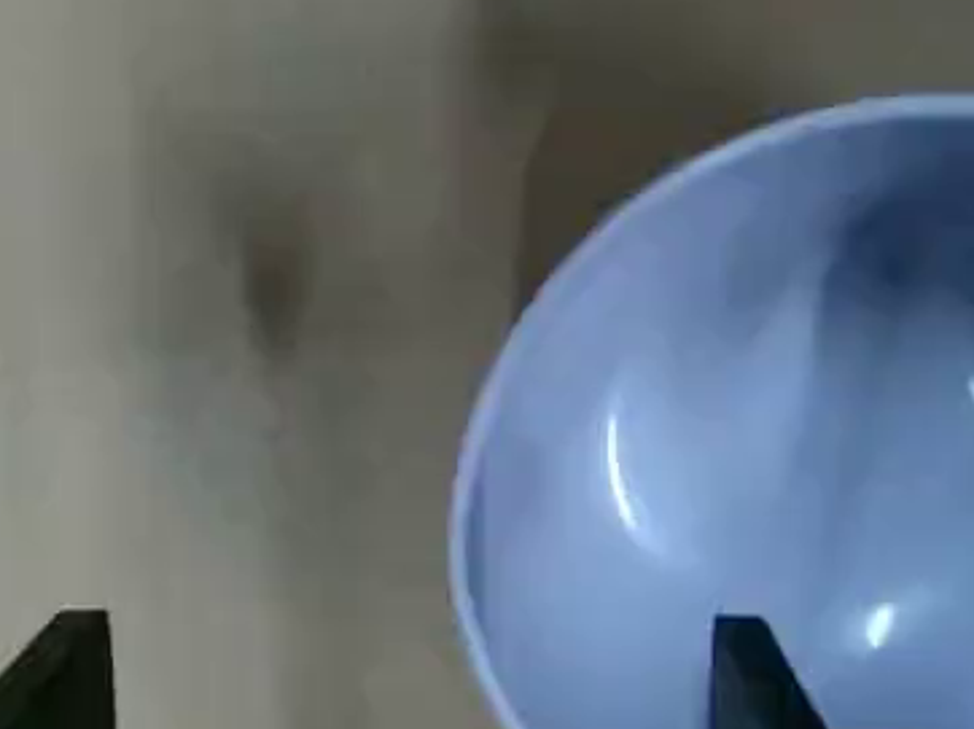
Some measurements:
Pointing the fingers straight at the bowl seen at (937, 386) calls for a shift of 3.8 inches right and 1.1 inches up.
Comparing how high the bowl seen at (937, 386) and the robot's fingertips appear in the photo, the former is higher.
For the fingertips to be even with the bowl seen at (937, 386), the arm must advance 1.9 inches.
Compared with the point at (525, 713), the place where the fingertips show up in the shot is higher.
